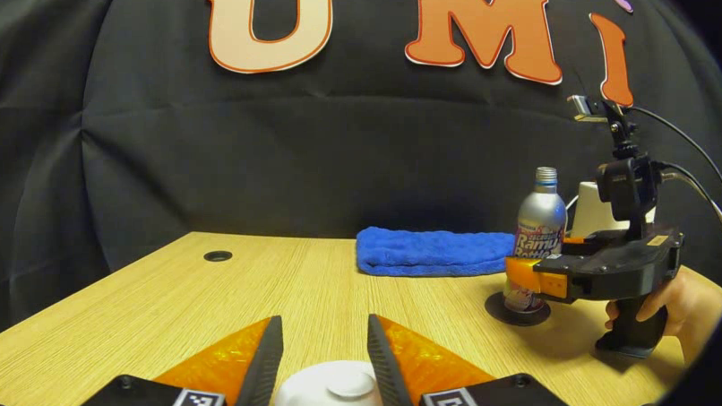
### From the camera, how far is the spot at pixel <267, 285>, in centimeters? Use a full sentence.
Seen from the camera, the spot at pixel <267, 285> lies at a depth of 40.1 cm.

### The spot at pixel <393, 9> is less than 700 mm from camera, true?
Yes

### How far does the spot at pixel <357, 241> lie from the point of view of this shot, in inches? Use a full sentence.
The spot at pixel <357, 241> lies at roughly 22.5 in from the camera.

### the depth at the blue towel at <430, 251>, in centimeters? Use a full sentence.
The distance between the lens and the blue towel at <430, 251> is 47.9 cm.

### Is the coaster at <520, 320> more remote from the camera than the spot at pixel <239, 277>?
No

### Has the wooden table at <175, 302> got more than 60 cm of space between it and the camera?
No

